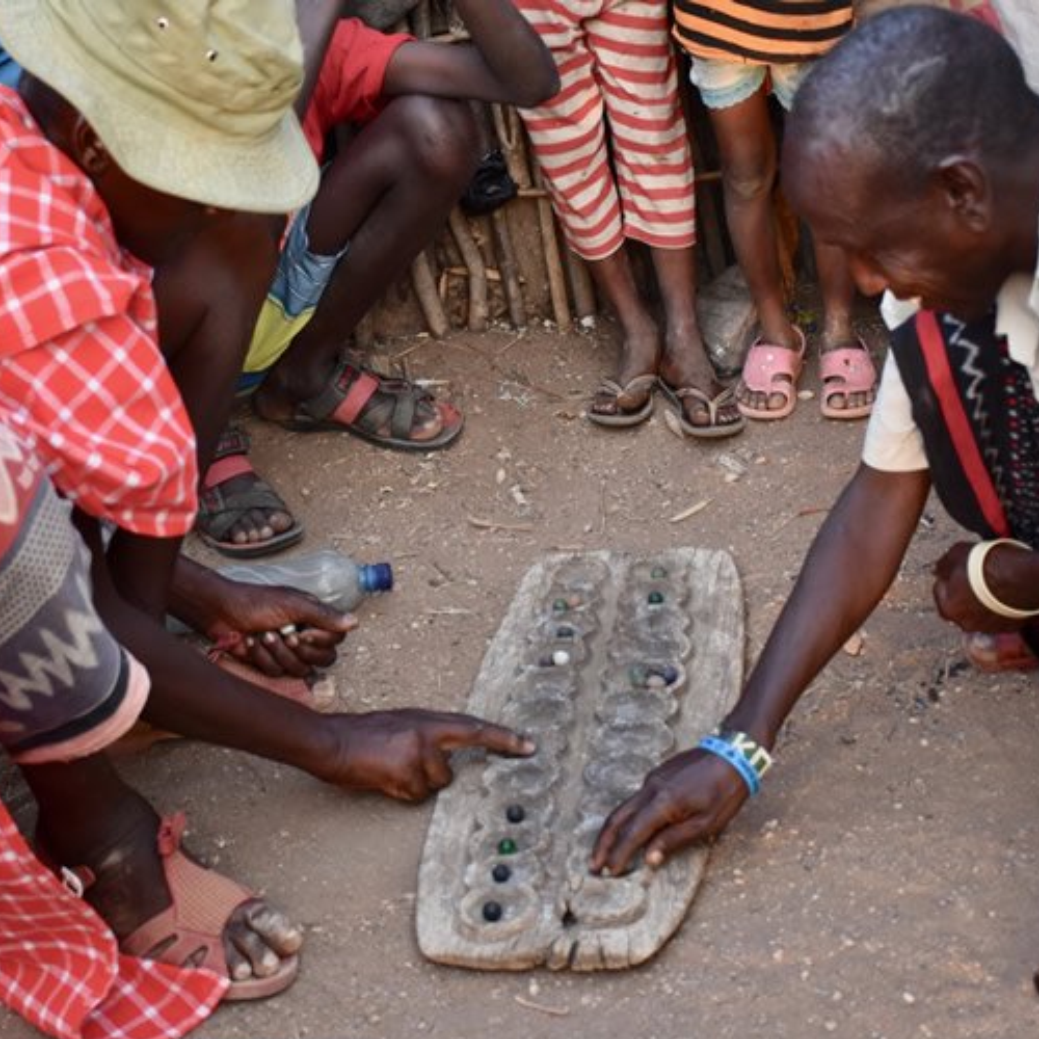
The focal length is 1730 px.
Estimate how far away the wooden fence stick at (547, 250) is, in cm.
342.2
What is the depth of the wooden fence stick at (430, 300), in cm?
344.9
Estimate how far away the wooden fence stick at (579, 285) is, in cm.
345.9
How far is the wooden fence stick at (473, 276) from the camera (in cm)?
345.3
